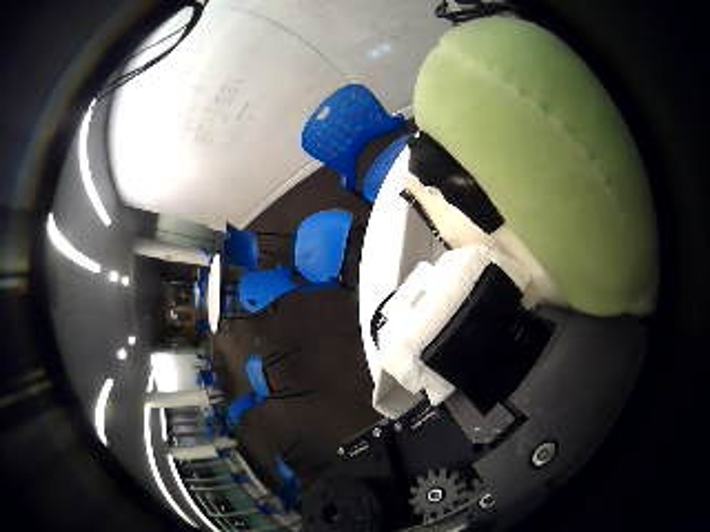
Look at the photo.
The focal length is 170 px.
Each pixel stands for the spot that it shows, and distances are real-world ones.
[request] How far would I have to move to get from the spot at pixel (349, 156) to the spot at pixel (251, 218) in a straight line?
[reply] 10.3 feet
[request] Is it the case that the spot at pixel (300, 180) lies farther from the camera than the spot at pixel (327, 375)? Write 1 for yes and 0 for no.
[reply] 1
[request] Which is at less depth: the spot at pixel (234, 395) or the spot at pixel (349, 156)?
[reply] the spot at pixel (349, 156)
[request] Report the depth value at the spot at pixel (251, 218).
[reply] 10.2 feet
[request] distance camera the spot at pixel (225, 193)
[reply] 7.4 feet
